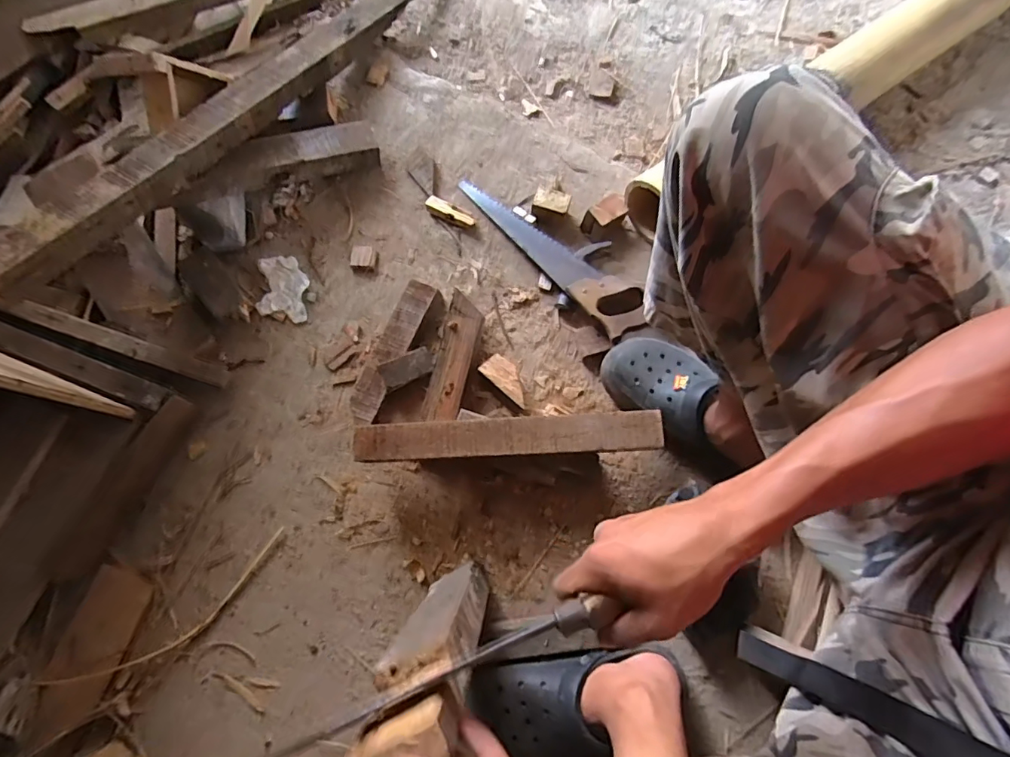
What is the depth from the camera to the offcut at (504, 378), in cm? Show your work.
Edges: (478, 366), (525, 408)
True size across the line of sight ≈ 9.6 cm
Size in pixels = √((525 - 478)² + (408 - 366)²) = 63 px
Focal length ≈ 510 px
Depth = focal length · true size / size in pixels = 510 · 9.6 / 63 = 77.7 cm
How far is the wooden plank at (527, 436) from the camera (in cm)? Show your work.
Edges: (353, 444), (662, 429)
True size across the line of sight ≈ 40.8 cm
Size in pixels = √((662 - 353)² + (444 - 429)²) = 309 px
Depth = focal length · true size / size in pixels = 510 · 40.8 / 309 = 67.3 cm
